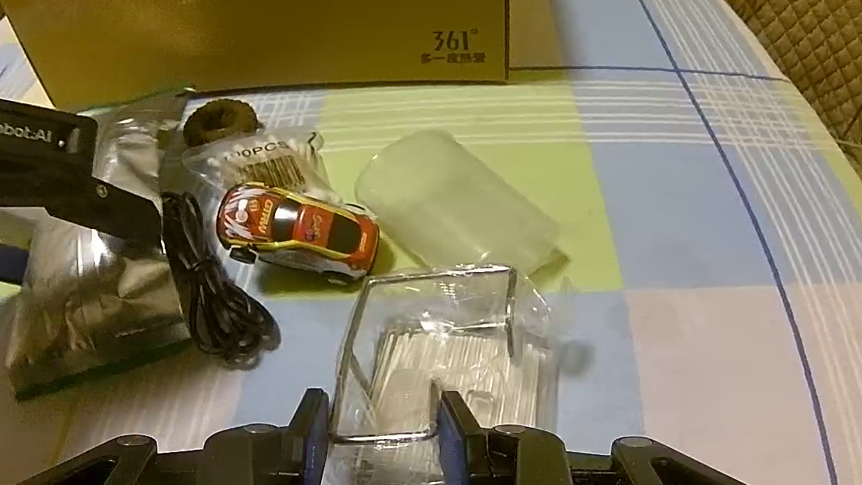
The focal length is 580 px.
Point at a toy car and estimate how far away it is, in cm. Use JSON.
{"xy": [279, 226], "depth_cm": 21.9}
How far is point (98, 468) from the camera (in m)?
0.080
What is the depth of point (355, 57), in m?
0.323
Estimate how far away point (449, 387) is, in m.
0.144
